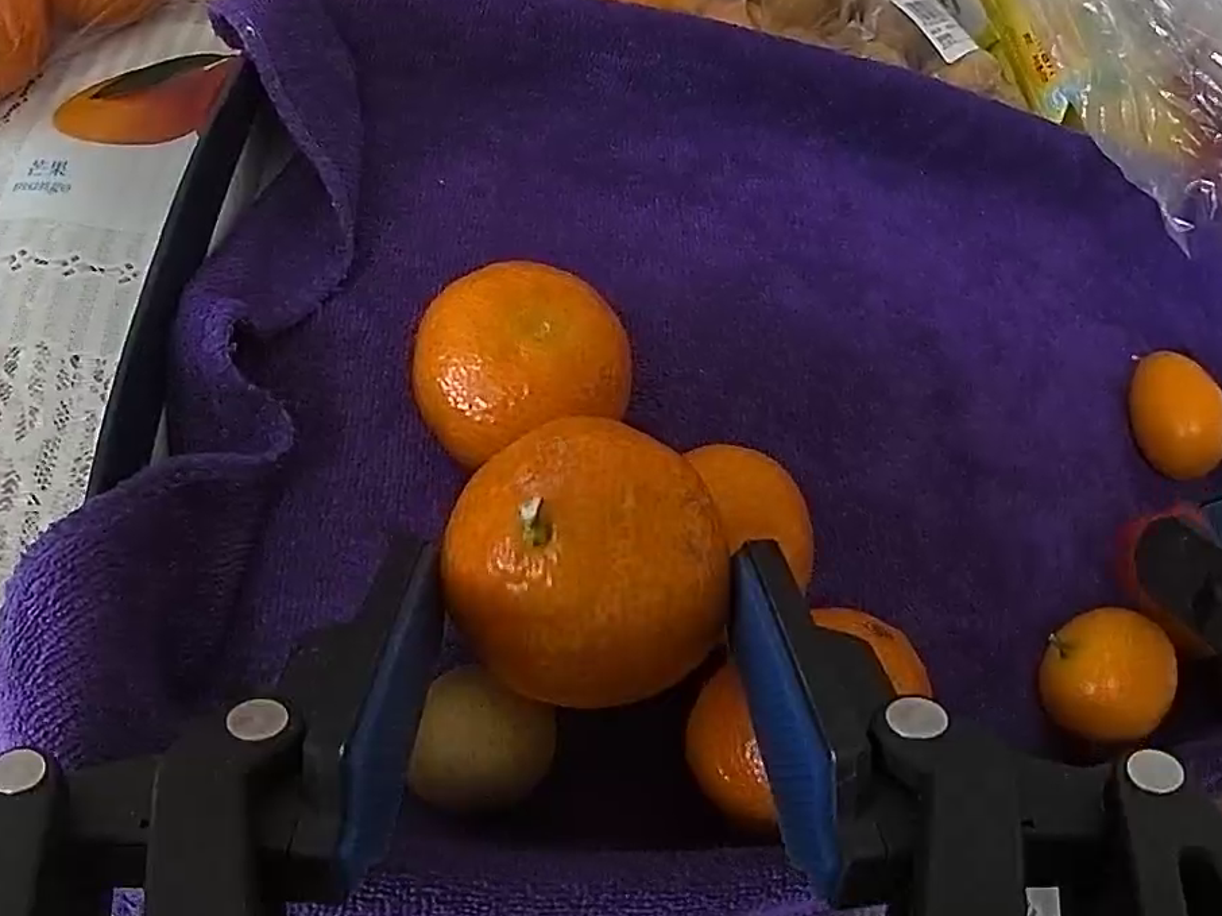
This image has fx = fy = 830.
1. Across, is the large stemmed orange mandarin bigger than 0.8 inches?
Yep.
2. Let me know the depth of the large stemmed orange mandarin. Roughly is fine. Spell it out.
Four inches.
